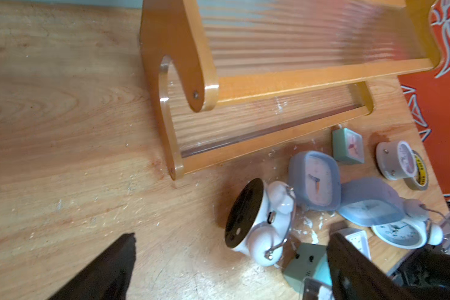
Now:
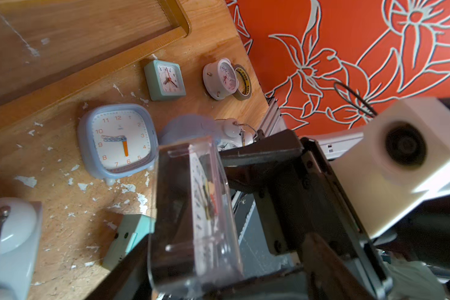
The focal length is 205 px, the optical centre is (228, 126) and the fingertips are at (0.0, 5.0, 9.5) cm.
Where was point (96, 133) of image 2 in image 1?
[306, 167]
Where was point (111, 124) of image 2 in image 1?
[312, 165]
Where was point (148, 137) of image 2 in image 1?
[332, 187]
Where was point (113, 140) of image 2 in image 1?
[310, 178]
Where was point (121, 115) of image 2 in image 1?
[318, 161]
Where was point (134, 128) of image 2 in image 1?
[324, 175]
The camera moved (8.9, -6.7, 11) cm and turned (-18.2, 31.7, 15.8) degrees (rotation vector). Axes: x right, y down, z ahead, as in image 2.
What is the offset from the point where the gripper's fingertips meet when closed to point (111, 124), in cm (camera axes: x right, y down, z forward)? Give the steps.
Same point in image 1: (312, 165)
Lens distortion: small
With the camera's turn undone = (312, 165) rotated by (18.2, -31.7, -15.8) degrees = (192, 91)
Shift in x = 192 - 111 = 81 px
Pixels from centre = 192 - 228 = -36 px
Depth = (focal length * move right - pixels from centre * move ahead) / shift = (205 * 8.9 - (-36) * 11) / 81 = (1824.5 - (-396)) / 81 = 2220.5 / 81 = 27.4 cm
Right of the camera: about -15.8 cm
Down from the camera: about -0.3 cm
From the fingertips = (right, down, depth) - fingertips = (-15.8, -0.3, 27.4) - (0.0, 5.0, 9.5) = (-15.8, -5.3, 17.9) cm
Would the fingertips close on that exact spot? no
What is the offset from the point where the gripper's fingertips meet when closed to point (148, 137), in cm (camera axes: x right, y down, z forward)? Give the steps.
Same point in image 1: (332, 187)
Lens distortion: small
With the camera's turn undone = (332, 187) rotated by (18.2, -31.7, -15.8) degrees = (212, 105)
Shift in x = 212 - 148 = 64 px
Pixels from centre = 212 - 228 = -16 px
Depth = (focal length * move right - pixels from centre * move ahead) / shift = (205 * 8.9 - (-16) * 11) / 64 = (1824.5 - (-176)) / 64 = 2000.5 / 64 = 31.3 cm
Right of the camera = (x - centre x) * depth / focal length = (148 - 228) * 31.3 / 205 = -12.2 cm
Down from the camera = (y - centre y) * depth / focal length = (137 - 126) * 31.3 / 205 = 1.7 cm
From the fingertips = (right, down, depth) - fingertips = (-12.2, 1.7, 31.3) - (0.0, 5.0, 9.5) = (-12.2, -3.3, 21.8) cm
Would the fingertips close on that exact spot? no
